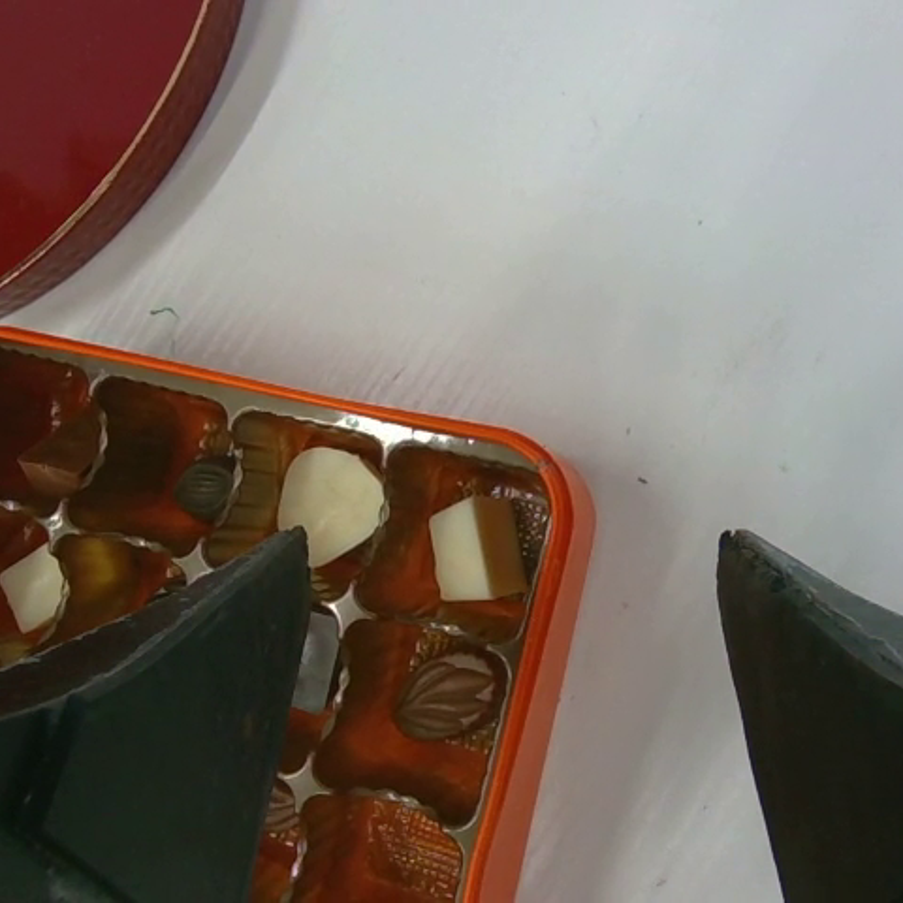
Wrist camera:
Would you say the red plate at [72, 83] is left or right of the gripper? left
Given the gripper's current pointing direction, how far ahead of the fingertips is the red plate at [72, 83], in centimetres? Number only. 19.5
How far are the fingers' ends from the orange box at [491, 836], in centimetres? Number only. 8.4
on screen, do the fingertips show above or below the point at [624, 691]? above
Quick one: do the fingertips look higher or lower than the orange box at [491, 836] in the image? higher
